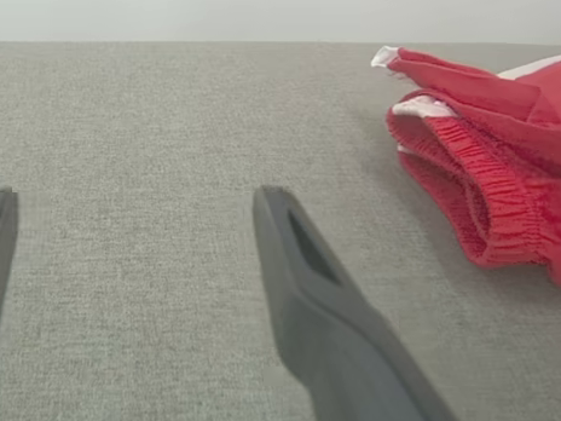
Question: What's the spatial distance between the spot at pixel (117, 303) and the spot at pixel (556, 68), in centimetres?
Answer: 27.9

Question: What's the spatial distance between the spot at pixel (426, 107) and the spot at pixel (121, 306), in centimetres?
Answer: 17.6

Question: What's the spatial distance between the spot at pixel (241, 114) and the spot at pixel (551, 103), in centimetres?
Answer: 16.6

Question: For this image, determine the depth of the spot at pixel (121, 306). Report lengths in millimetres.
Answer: 244

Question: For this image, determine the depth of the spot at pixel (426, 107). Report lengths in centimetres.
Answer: 30.9

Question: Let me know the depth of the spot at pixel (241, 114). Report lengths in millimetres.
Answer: 381

